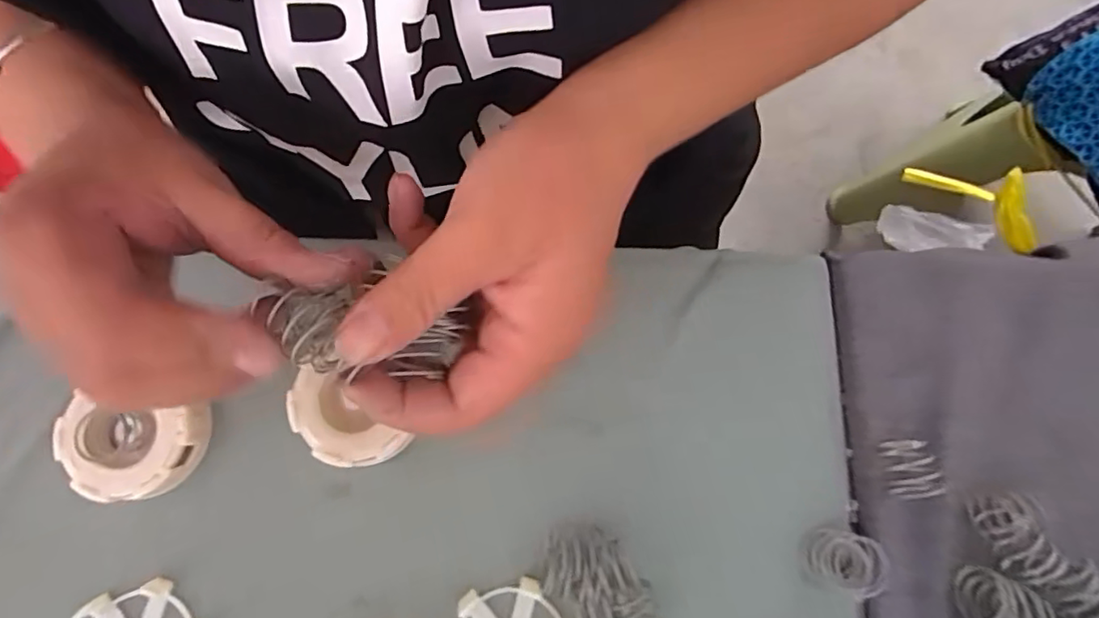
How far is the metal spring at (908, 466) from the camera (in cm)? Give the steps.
Endpoints: (883, 472), (943, 472)
Actual size ≈ 2.7 cm
Size in the image = 943 - 883 = 60 px
Focal length ≈ 580 px
Depth = focal length · actual size / size in the image = 580 · 2.7 / 60 = 26.1 cm
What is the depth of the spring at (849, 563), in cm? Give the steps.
Endpoints: (801, 564), (886, 564)
Actual size ≈ 3.7 cm
Size in the image = 886 - 801 = 85 px
Depth = focal length · actual size / size in the image = 580 · 3.7 / 85 = 25.2 cm
